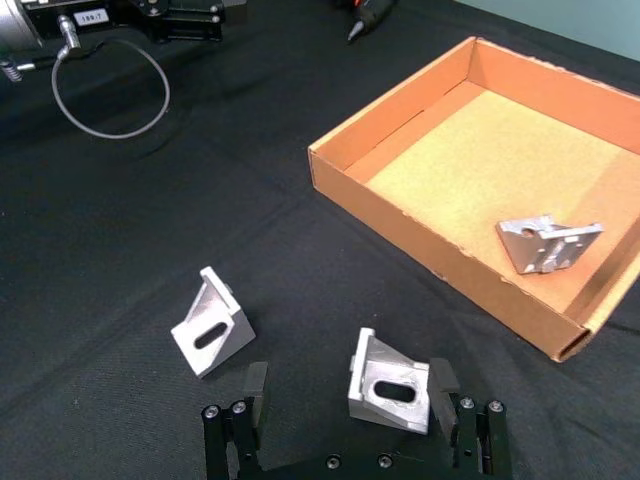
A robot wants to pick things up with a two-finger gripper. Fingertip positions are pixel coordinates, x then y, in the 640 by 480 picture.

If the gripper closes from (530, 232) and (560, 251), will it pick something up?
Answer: No

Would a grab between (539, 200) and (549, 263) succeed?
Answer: No

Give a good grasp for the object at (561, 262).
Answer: [[492, 254], [597, 250]]

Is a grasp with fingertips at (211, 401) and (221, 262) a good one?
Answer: Yes

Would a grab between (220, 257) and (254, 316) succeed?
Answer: No

